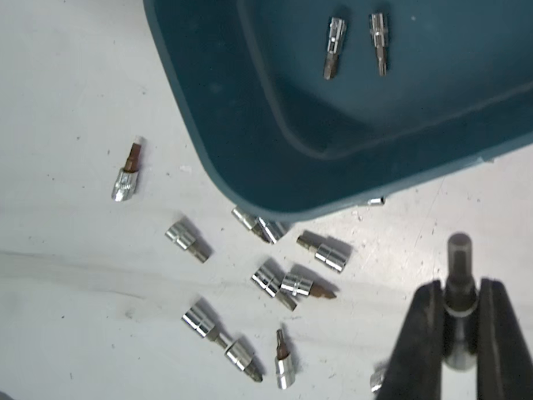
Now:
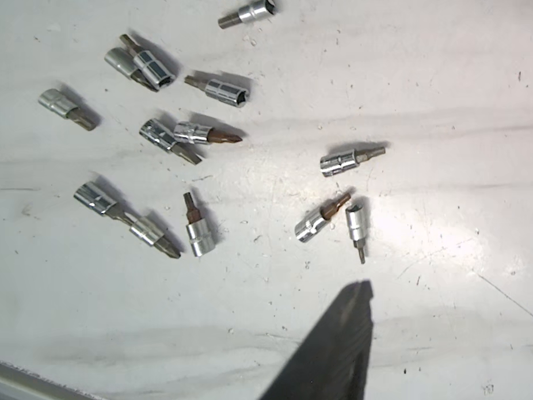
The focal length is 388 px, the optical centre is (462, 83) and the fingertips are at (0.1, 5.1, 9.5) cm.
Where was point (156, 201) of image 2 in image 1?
[248, 328]
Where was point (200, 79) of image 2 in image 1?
[310, 242]
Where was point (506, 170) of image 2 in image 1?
out of view
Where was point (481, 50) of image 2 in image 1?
out of view
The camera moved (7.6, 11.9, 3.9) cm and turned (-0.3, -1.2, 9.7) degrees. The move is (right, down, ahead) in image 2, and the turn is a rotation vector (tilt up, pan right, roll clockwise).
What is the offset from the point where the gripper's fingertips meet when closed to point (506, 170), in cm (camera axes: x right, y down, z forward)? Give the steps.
In image 1: out of view, so can't triangulate
Depth by eye: about 23.1 cm
Right of the camera: about 2.6 cm
Down from the camera: about 4.8 cm
From the fingertips = (right, down, depth) - fingertips = (2.6, 4.8, 23.1) - (0.1, 5.1, 9.5) = (2.5, -0.3, 13.6) cm
Is that point where the fingertips would close? no
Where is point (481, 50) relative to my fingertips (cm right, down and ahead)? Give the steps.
In image 1: out of view, so can't triangulate
Depth by eye: about 22.4 cm
Right of the camera = (x - centre x) * depth / focal length = (481 - 462) * 22.4 / 388 = 1.1 cm
Down from the camera = (y - centre y) * depth / focal length = (50 - 83) * 22.4 / 388 = -1.9 cm
From the fingertips = (right, down, depth) - fingertips = (1.1, -1.9, 22.4) - (0.1, 5.1, 9.5) = (1.0, -7.0, 12.9) cm
Is that point where the fingertips would close? no
